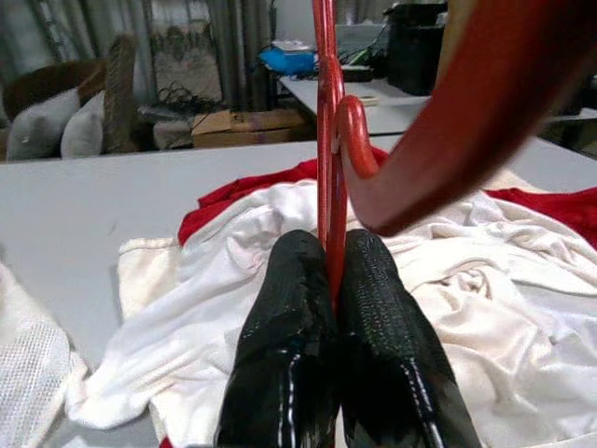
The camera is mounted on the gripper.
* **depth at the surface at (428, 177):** 2.0 in
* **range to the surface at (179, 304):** 11.0 in
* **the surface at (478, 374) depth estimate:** 7.9 in
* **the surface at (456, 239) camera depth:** 10.6 in
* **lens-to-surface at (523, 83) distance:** 1.7 in
